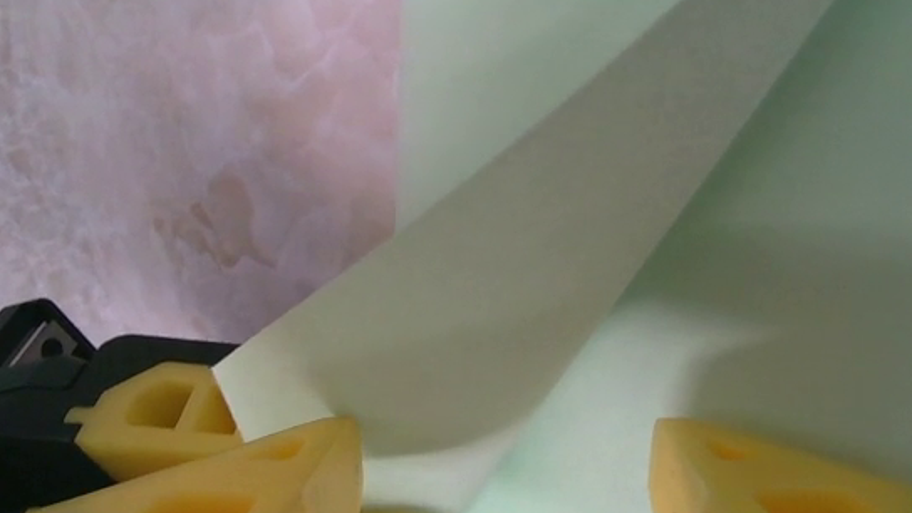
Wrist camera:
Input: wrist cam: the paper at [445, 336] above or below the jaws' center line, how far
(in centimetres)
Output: Up by 1.5 cm
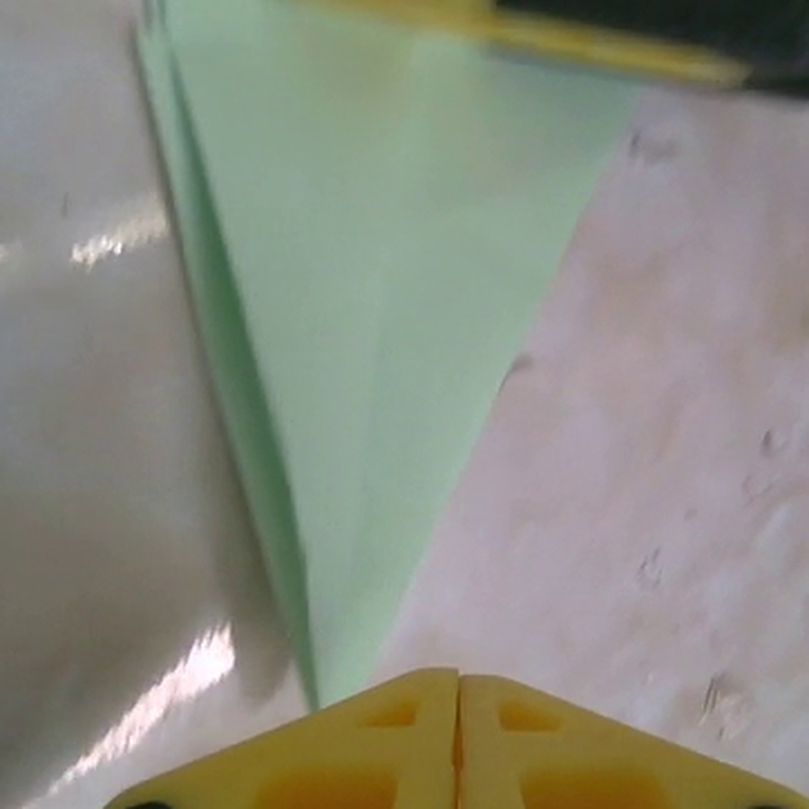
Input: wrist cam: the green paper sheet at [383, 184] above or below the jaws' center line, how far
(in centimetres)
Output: Up by 4.3 cm
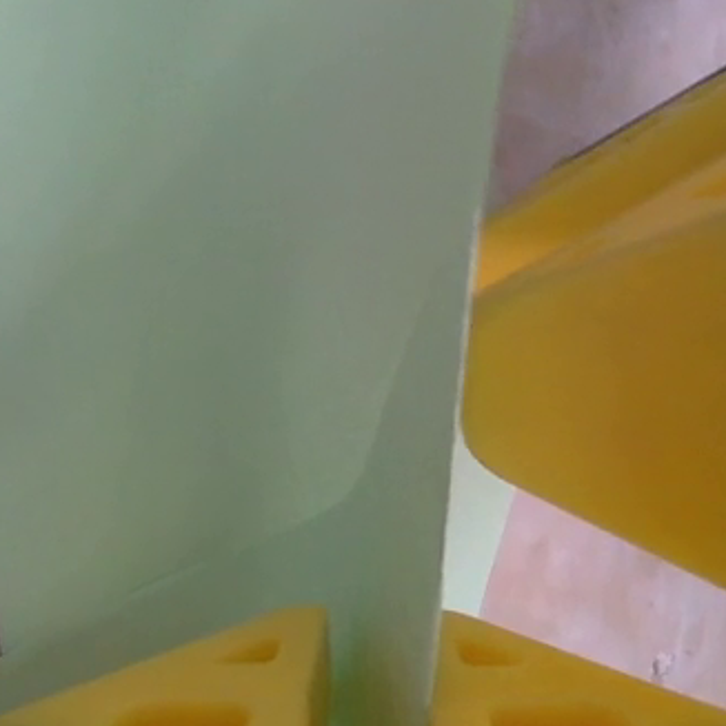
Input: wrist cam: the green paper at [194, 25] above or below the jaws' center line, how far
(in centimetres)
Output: Up by 5.9 cm
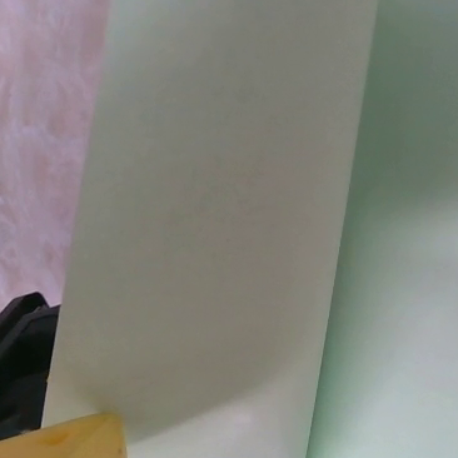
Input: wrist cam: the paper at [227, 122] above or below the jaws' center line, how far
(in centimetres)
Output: Up by 5.4 cm
